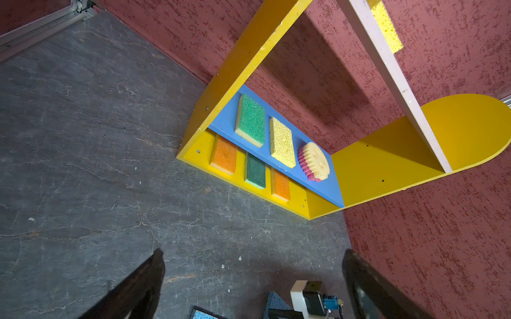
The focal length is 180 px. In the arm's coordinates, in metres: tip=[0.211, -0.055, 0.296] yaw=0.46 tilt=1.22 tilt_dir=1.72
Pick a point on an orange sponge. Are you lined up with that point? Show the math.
Orange sponge: at (224, 154)
Spot straight below the gripper: (127, 289)
Gap right in the image: about 0.123 m
Gap up in the image: about 0.283 m
Image right, in the arm's axes = (cos(yaw), sin(yaw)) = (cos(0.46), sin(0.46)) = (0.896, 0.444)
Image up, in the arm's axes = (-sin(yaw), cos(yaw)) = (-0.444, 0.896)
Move = gap right * image right + gap up * image up = 0.123 * (0.896, 0.444) + 0.283 * (-0.444, 0.896) = (-0.015, 0.308) m
Target = tip + move = (0.211, -0.055) + (-0.015, 0.308) = (0.196, 0.253) m
Distance to move = sqrt((-0.015)^2 + 0.308^2) = 0.308 m
Lined up (within 0.02 m)? 0.308 >= 0.02, so no
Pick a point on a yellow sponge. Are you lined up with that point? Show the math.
Yellow sponge: at (281, 135)
Spot straight below the gripper: (127, 289)
Gap right in the image: about 0.214 m
Gap up in the image: about 0.310 m
Image right, in the arm's axes = (cos(yaw), sin(yaw)) = (cos(0.46), sin(0.46)) = (0.896, 0.444)
Image up, in the arm's axes = (-sin(yaw), cos(yaw)) = (-0.444, 0.896)
Move = gap right * image right + gap up * image up = 0.214 * (0.896, 0.444) + 0.310 * (-0.444, 0.896) = (0.054, 0.373) m
Target = tip + move = (0.211, -0.055) + (0.054, 0.373) = (0.265, 0.318) m
Distance to move = sqrt(0.054^2 + 0.373^2) = 0.377 m
Lined up (within 0.02 m)? 0.377 >= 0.02, so no
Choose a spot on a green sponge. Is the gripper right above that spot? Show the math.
Green sponge: at (251, 120)
Spot straight below the gripper: (127, 289)
Gap right in the image: about 0.108 m
Gap up in the image: about 0.287 m
Image right, in the arm's axes = (cos(yaw), sin(yaw)) = (cos(0.46), sin(0.46)) = (0.896, 0.444)
Image up, in the arm's axes = (-sin(yaw), cos(yaw)) = (-0.444, 0.896)
Move = gap right * image right + gap up * image up = 0.108 * (0.896, 0.444) + 0.287 * (-0.444, 0.896) = (-0.031, 0.305) m
Target = tip + move = (0.211, -0.055) + (-0.031, 0.305) = (0.180, 0.250) m
Distance to move = sqrt((-0.031)^2 + 0.305^2) = 0.307 m
Lined up (within 0.02 m)? 0.307 >= 0.02, so no
